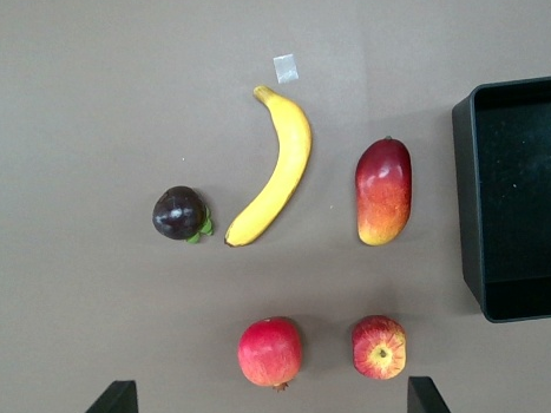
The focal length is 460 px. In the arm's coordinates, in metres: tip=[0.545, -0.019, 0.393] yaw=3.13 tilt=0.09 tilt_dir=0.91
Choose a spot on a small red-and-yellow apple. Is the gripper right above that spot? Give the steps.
Small red-and-yellow apple: pixel (378, 335)
Where the gripper would land: (313, 215)
Error right in the image ≈ 0.074 m
Error up in the image ≈ -0.131 m
Image right, in the arm's axes = (cos(yaw), sin(yaw)) = (cos(3.13), sin(3.13)) = (-1.000, 0.012)
Image up, in the arm's axes = (-sin(yaw), cos(yaw)) = (-0.012, -1.000)
Move = error right × image right + error up × image up = 0.074 × (-1.000, 0.012) + (-0.131) × (-0.012, -1.000) = (-0.072, 0.132) m
Target = tip + move = (0.545, -0.019) + (-0.072, 0.132) = (0.473, 0.113) m
Length of the move = √((-0.072)² + 0.132²) = 0.150 m
Lined up (within 0.02 m)? 0.150 ≥ 0.02, so no
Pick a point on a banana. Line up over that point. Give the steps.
Banana: pixel (251, 222)
Where the gripper would land: (313, 215)
Error right in the image ≈ -0.070 m
Error up in the image ≈ -0.002 m
Image right, in the arm's axes = (cos(yaw), sin(yaw)) = (cos(3.13), sin(3.13)) = (-1.000, 0.012)
Image up, in the arm's axes = (-sin(yaw), cos(yaw)) = (-0.012, -1.000)
Move = error right × image right + error up × image up = -0.070 × (-1.000, 0.012) + (-0.002) × (-0.012, -1.000) = (0.070, 0.001) m
Target = tip + move = (0.545, -0.019) + (0.070, 0.001) = (0.615, -0.018) m
Length of the move = √(0.070² + 0.001²) = 0.070 m
Lined up before the move (within 0.02 m)? 0.070 ≥ 0.02, so no
